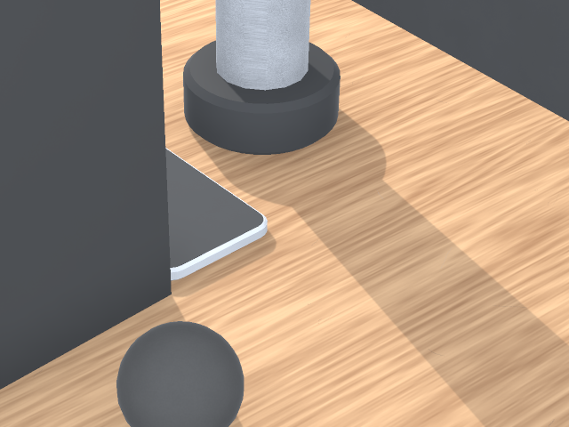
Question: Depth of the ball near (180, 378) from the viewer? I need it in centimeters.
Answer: 51.3

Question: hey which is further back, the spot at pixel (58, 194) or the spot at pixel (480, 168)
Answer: spot at pixel (480, 168)

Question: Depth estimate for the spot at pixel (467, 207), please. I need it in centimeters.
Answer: 69.9

